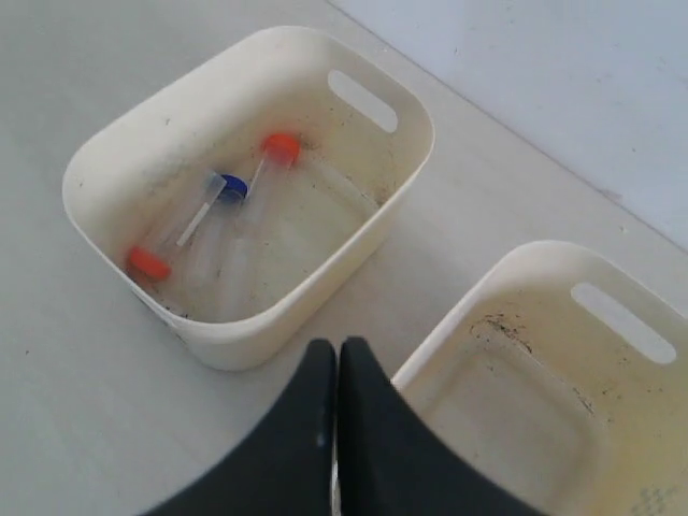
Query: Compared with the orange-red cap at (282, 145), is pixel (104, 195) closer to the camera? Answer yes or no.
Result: yes
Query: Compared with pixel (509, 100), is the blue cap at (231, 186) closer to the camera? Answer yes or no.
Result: yes
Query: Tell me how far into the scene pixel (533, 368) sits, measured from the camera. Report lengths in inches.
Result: roughly 18.0 inches
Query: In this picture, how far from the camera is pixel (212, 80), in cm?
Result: roughly 40.8 centimetres
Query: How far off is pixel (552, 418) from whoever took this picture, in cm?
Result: roughly 43.7 centimetres
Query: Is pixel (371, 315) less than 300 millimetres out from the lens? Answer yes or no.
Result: no
